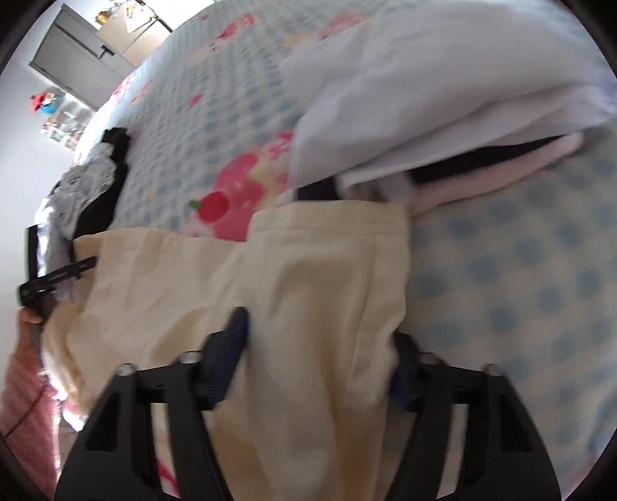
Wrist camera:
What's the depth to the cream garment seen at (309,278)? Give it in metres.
0.108
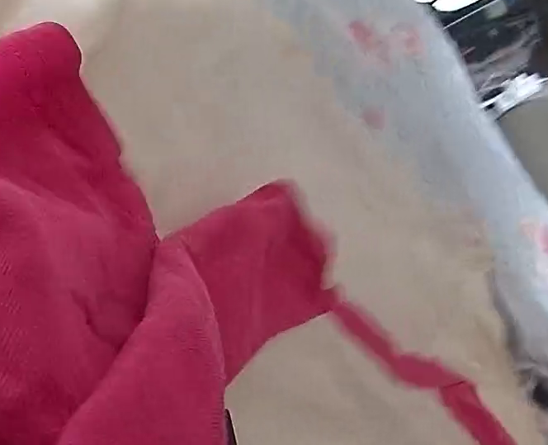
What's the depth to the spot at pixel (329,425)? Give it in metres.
0.215
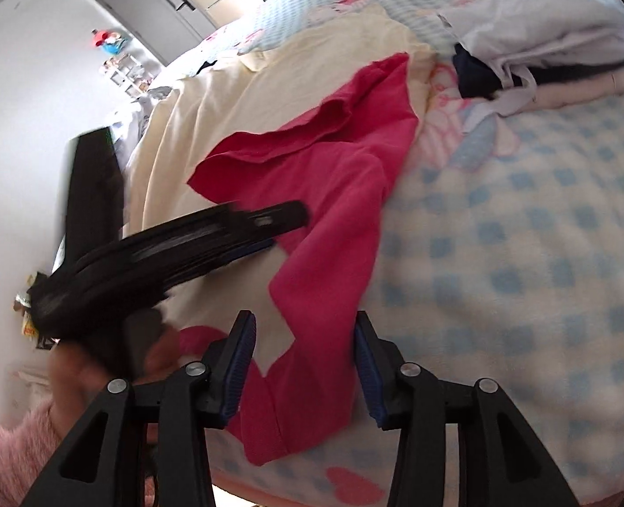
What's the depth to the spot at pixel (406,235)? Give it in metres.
0.161
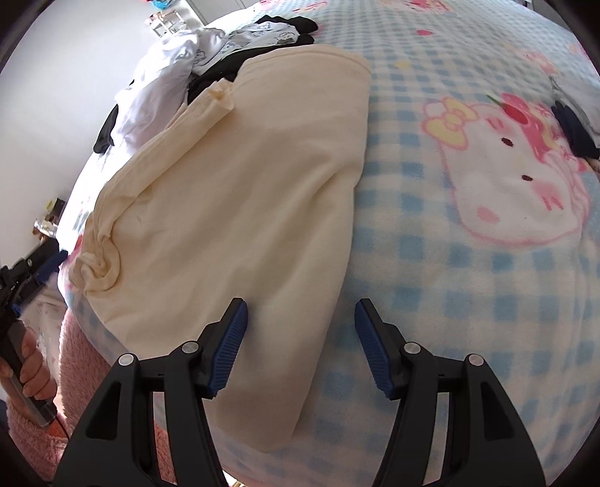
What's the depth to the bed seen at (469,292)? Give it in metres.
0.096
